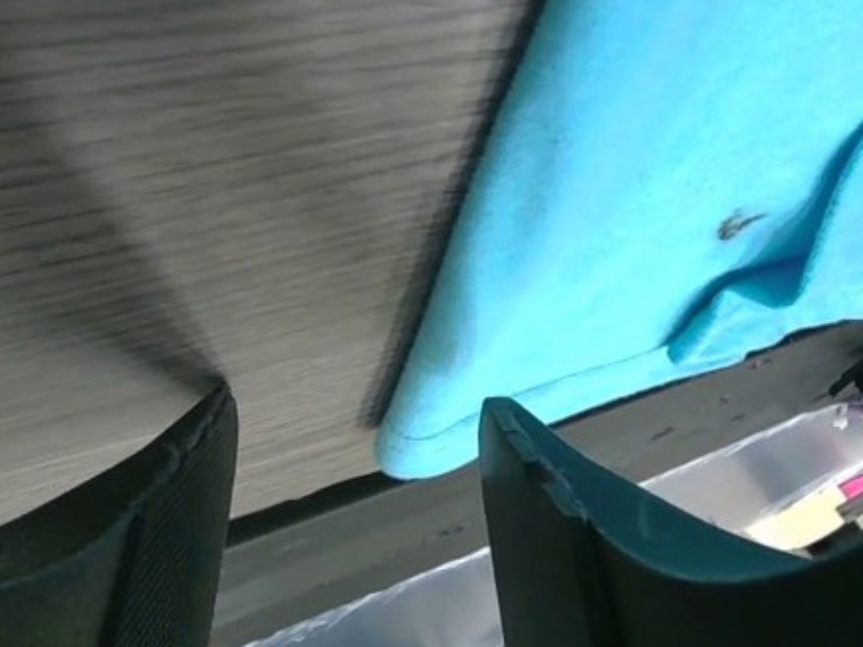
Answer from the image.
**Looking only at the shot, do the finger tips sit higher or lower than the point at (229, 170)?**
lower

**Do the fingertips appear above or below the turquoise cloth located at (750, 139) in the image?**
below

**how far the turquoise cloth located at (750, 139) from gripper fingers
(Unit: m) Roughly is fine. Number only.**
0.09

